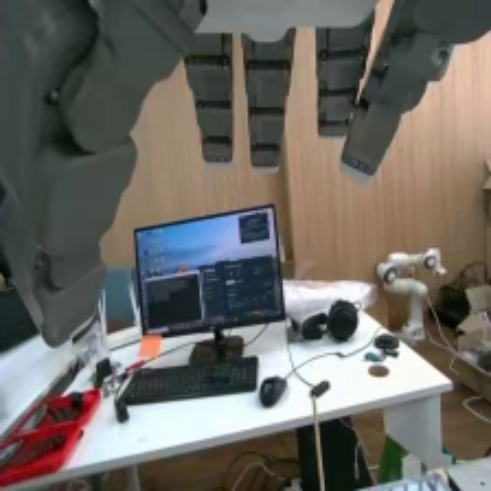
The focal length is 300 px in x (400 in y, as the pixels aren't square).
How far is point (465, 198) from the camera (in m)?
2.88
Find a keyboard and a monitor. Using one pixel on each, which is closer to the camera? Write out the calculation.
Keyboard: pixel (189, 382), depth ≈ 96.2 cm
Monitor: pixel (209, 275), depth ≈ 111.5 cm
Depths: 96.2 < 111.5
Answer: keyboard
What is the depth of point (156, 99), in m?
2.75
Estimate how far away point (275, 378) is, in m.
0.87
